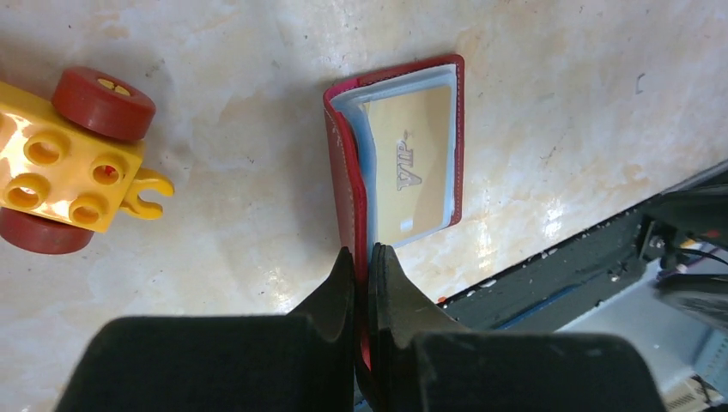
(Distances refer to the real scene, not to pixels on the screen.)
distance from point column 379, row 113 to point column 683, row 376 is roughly 93 centimetres
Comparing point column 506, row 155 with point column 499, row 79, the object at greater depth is point column 506, row 155.
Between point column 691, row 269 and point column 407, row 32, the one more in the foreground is point column 407, row 32.
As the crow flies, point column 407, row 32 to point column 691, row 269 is 49 centimetres.
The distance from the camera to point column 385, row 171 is 19 centimetres.
